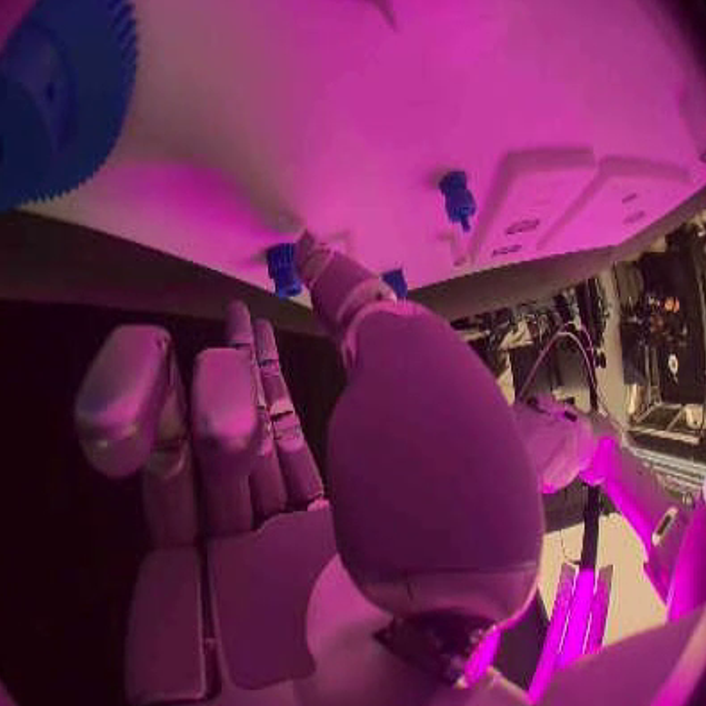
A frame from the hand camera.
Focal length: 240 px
Operator: Please tell me the depth of the spot at pixel column 411, row 252 as seen from the camera. Tell me briefly.
Robot: 17.1cm or so.
Operator: Tell me the distance from the camera to the spot at pixel column 431, row 236. Tell me briefly.
Robot: Estimated at 15.1cm.
Operator: What is the depth value of the spot at pixel column 524, row 201? Answer in a sentence.
Robot: It's roughly 10.4cm from the lens.
Operator: Measured from the camera, is the spot at pixel column 233, row 283 farther than the spot at pixel column 190, row 220?
Robot: yep
